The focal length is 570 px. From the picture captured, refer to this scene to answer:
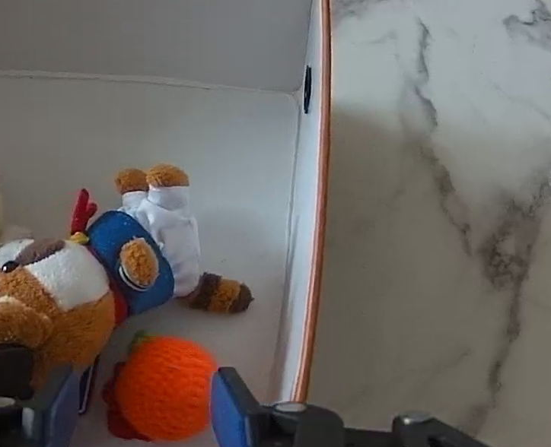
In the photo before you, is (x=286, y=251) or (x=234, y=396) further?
(x=286, y=251)

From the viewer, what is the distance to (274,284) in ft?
0.912

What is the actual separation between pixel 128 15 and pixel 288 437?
0.240 meters

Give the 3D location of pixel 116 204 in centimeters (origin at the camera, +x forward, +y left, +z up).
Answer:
(28.6, 8.2, 1.0)

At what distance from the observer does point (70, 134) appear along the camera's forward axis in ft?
0.984

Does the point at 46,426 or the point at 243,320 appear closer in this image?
the point at 46,426

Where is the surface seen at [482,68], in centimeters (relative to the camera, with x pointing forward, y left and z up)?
(35.5, -14.3, 10.2)

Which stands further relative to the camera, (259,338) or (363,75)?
(363,75)

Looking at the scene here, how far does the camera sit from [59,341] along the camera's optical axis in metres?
0.189

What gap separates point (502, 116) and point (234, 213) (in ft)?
0.613

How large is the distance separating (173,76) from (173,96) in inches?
0.45

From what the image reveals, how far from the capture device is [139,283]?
21.9 centimetres

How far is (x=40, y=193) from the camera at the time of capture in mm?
284

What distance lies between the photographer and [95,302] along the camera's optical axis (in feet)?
0.659

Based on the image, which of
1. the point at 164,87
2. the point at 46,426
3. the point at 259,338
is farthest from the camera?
the point at 164,87

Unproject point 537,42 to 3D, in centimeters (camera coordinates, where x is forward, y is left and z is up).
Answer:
(37.3, -19.8, 13.1)

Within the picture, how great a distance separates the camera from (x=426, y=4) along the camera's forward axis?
0.376 meters

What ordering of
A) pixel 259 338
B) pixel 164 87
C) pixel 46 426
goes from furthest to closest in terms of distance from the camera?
pixel 164 87 → pixel 259 338 → pixel 46 426

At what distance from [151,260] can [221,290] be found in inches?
1.97

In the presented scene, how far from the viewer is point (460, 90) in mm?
345

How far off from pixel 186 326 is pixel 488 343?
0.515 feet

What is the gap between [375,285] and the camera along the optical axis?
0.289 meters
